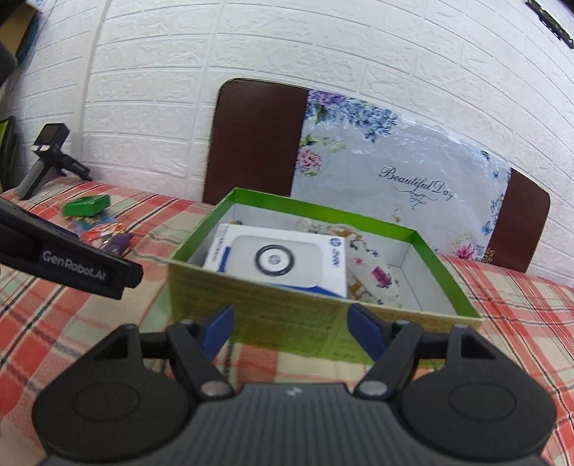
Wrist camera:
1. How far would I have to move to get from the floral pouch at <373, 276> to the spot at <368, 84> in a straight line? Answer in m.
0.364
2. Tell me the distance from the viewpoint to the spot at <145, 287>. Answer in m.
0.232
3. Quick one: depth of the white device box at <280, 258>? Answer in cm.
21.0
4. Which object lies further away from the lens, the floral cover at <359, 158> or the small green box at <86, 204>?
floral cover
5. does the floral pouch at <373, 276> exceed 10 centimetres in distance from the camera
yes
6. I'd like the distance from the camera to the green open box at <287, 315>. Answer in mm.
189
